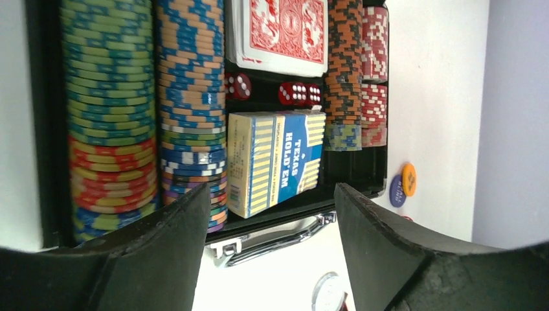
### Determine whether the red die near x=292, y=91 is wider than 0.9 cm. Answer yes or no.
yes

